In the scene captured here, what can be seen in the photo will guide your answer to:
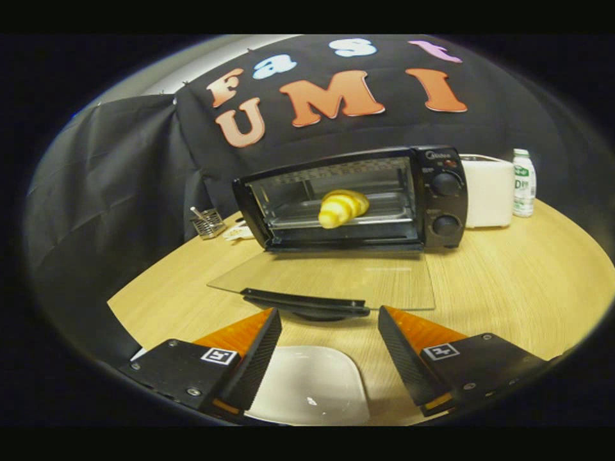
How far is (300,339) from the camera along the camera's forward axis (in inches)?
8.20

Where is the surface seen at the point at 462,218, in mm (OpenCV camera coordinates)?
(205, -22, 225)

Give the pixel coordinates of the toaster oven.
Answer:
[353, 197]

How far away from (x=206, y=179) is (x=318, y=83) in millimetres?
913

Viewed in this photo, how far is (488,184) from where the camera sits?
0.832 ft

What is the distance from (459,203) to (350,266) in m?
0.20

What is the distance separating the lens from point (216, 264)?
0.48 m

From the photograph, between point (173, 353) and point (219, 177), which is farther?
point (219, 177)

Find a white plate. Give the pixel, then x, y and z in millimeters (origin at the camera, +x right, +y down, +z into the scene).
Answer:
(312,385), at (0, 162, 141)

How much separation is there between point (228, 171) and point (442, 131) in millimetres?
1082

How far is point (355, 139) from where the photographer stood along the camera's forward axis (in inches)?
29.84

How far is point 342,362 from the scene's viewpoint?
15.8cm

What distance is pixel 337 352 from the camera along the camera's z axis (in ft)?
0.56

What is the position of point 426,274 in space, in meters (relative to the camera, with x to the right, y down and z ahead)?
(0.165, 0.070, 0.251)

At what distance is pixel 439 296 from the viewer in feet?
0.69

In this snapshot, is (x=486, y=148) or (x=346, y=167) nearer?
(x=346, y=167)

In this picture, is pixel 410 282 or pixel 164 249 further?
pixel 164 249

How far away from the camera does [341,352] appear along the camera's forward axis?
17.0 centimetres

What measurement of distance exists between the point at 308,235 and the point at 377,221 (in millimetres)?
128
